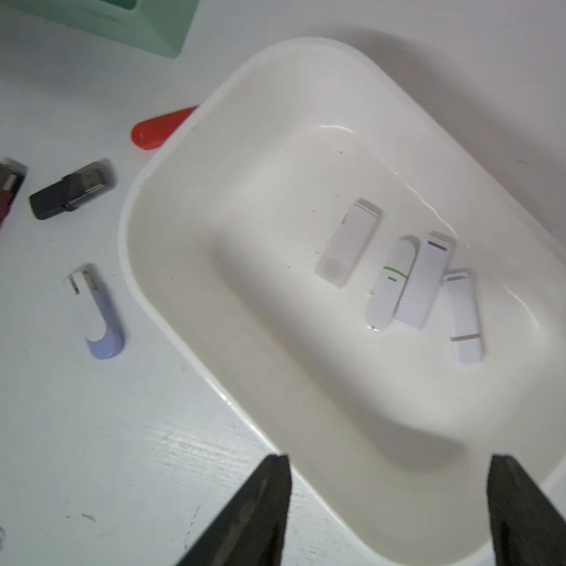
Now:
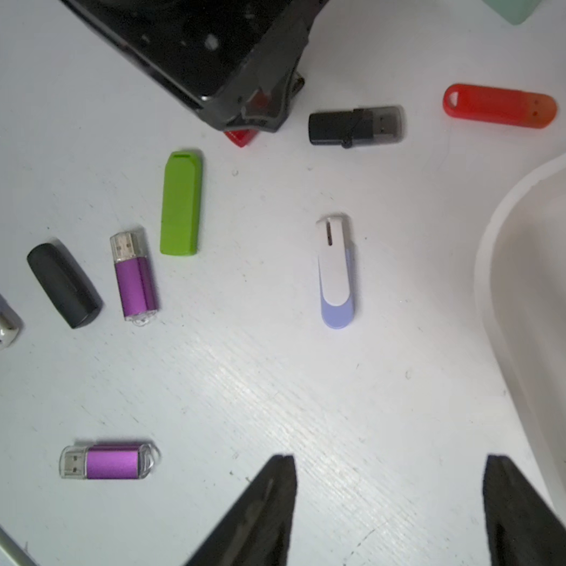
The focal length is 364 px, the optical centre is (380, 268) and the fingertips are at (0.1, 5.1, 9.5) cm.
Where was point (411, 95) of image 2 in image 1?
[112, 146]
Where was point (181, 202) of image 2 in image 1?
out of view
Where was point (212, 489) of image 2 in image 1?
[57, 537]
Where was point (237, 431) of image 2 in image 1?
[63, 480]
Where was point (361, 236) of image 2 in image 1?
[109, 275]
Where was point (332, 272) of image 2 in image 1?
[89, 315]
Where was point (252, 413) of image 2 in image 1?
[70, 459]
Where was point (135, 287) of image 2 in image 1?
out of view
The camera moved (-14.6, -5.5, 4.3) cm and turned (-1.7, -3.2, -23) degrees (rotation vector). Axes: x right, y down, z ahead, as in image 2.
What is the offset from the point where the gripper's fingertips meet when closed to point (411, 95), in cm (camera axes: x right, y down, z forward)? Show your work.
Same point in image 1: (112, 146)
Lens distortion: small
Without the rotation = (112, 146) rotated by (1.7, 3.2, 23) degrees = (207, 49)
Parallax in x = 207 - 411 = -204 px
Pixels from centre = 207 - 380 = -173 px
Depth = (focal length * move right - pixels from centre * move ahead) / parallax = (364 * (-14.6) - (-173) * 4.3) / (-204) = (-5314.4 - (-743.9)) / (-204) = -4570.5 / (-204) = 22.4 cm
Right of the camera ~ 1.9 cm
Down from the camera ~ -9.9 cm
From the fingertips = (right, down, depth) - fingertips = (1.9, -9.9, 22.4) - (0.1, 5.1, 9.5) = (1.8, -15.0, 12.9) cm
Between the fingers? no
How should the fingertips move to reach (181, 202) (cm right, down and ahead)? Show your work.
Same point in image 1: out of view, so can't triangulate
Depth ~ 21.1 cm
Right of the camera ~ -11.6 cm
Down from the camera ~ -3.6 cm
From the fingertips = (right, down, depth) - fingertips = (-11.6, -3.6, 21.1) - (0.1, 5.1, 9.5) = (-11.7, -8.7, 11.6) cm
Between the fingers? no
